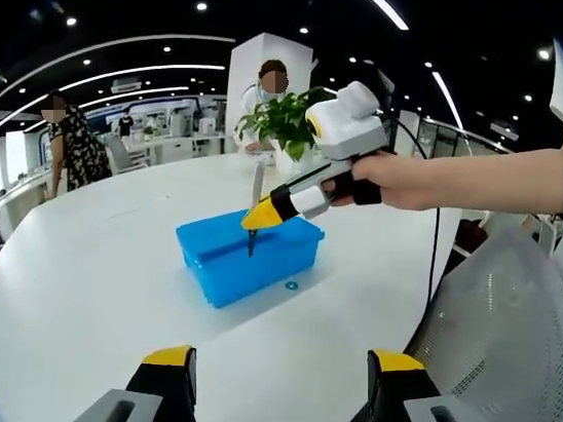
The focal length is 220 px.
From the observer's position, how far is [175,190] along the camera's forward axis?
0.585 meters

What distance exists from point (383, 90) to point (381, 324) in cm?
200.7

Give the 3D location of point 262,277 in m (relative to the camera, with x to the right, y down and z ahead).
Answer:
(-0.022, 0.077, 0.241)

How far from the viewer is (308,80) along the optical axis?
305.6 cm

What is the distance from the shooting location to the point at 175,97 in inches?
165.84

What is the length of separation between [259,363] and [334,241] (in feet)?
0.842

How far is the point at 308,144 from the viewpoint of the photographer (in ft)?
2.319

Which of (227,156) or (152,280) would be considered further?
(227,156)

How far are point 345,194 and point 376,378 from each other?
204 millimetres

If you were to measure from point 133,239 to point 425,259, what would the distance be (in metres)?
0.555

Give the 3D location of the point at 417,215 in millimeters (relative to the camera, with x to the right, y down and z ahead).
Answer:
(411, -2, 564)

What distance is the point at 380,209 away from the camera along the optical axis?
0.554 meters

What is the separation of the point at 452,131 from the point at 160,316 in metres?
6.233

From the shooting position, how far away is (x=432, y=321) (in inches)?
8.08

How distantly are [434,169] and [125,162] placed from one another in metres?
2.173

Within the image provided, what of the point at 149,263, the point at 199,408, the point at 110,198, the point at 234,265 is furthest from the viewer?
the point at 110,198

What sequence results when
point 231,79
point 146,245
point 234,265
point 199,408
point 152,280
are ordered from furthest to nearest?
point 231,79, point 146,245, point 152,280, point 234,265, point 199,408

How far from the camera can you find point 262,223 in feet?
0.769

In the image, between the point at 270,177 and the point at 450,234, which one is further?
the point at 270,177

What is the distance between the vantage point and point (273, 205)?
227 millimetres

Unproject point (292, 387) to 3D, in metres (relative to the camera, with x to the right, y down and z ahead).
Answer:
(0.009, 0.147, 0.137)

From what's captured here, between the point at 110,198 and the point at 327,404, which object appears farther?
the point at 110,198

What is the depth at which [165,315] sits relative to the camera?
7.68 inches
